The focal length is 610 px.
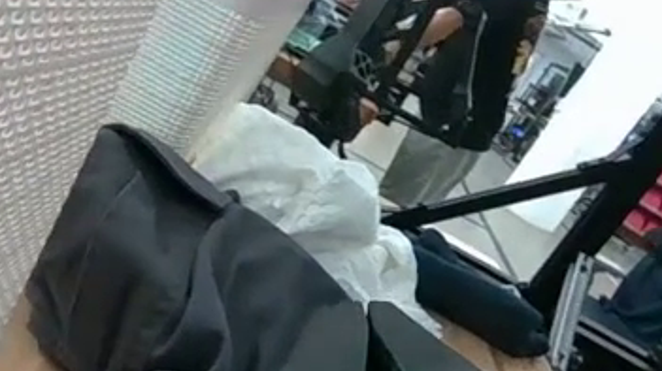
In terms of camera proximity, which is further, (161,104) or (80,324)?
(161,104)

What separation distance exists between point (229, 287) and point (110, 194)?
3.11 inches

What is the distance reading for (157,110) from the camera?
38.4 centimetres

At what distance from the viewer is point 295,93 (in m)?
0.753

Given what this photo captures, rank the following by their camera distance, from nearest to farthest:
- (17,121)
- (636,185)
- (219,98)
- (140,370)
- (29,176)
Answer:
(17,121) → (29,176) → (140,370) → (219,98) → (636,185)

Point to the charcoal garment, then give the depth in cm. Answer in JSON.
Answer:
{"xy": [178, 296], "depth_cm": 29.4}

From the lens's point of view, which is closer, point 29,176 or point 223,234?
point 29,176

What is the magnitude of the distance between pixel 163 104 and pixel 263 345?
0.164 meters

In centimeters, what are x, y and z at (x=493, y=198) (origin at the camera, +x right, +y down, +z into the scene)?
(20.3, 1.8, 77.4)

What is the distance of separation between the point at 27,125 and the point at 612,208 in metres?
0.760

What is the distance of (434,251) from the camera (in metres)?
0.687

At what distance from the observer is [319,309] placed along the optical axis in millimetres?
365

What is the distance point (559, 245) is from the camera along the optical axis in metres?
0.808

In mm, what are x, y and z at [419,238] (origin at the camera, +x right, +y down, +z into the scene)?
(101, 61, 703)

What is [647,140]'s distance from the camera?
74.3cm

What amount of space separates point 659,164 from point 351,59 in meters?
0.393

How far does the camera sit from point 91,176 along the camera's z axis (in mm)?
304

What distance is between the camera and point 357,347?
0.271 ft
